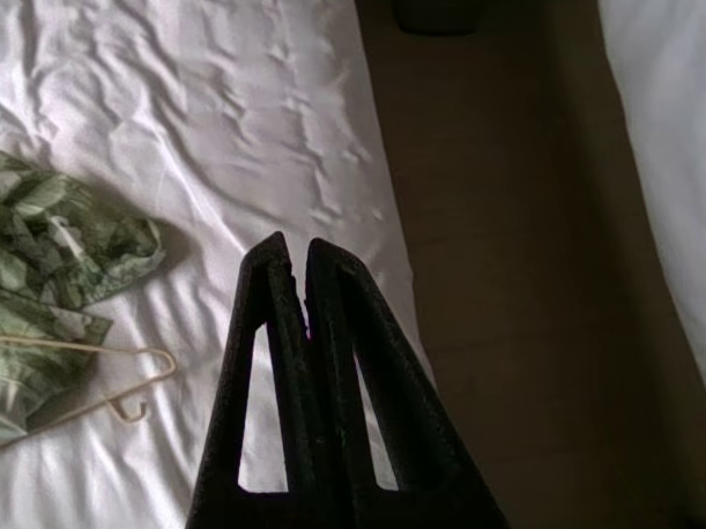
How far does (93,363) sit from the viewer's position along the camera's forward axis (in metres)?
0.63

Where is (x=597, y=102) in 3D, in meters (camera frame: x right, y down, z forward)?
(0.499, -0.337, 1.645)

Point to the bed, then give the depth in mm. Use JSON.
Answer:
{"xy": [24, 45], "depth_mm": 744}

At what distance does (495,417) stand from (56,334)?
2.924 feet

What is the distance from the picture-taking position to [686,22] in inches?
42.19

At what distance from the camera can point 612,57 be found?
123.3cm

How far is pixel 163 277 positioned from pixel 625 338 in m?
1.01

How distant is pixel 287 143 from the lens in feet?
2.47

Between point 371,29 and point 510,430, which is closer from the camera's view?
point 510,430

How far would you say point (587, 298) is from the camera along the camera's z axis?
1454mm

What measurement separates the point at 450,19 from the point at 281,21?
33.76 inches

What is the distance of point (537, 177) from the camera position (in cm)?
154.9

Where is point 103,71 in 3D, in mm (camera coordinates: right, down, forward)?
(-260, -201, 747)

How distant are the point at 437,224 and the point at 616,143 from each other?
17.03 inches

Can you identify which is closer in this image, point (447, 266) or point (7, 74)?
point (7, 74)

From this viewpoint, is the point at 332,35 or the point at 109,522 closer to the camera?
the point at 109,522

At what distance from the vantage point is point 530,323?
1413 millimetres

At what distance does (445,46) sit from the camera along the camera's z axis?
1.64 m
